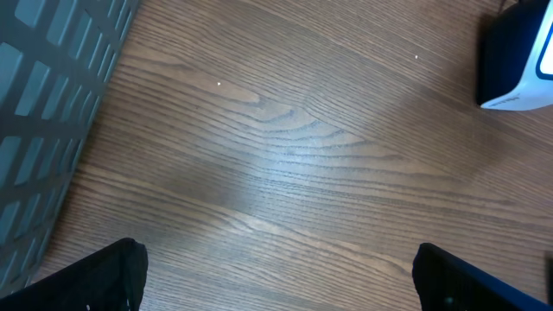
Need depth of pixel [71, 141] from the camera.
197 mm

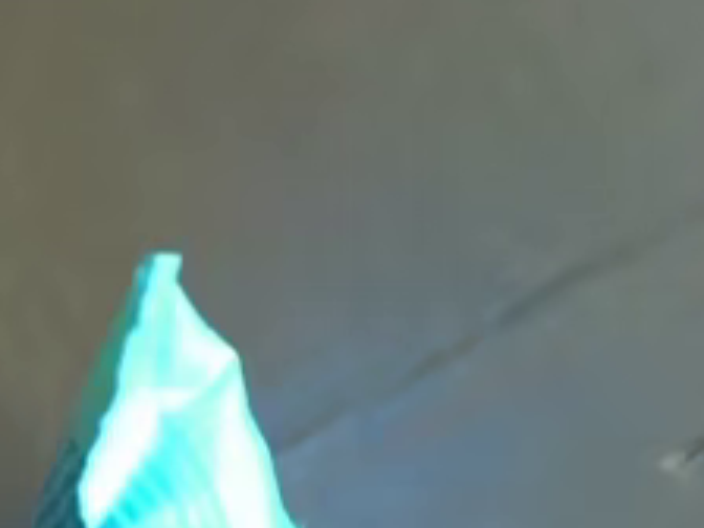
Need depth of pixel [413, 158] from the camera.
226 mm

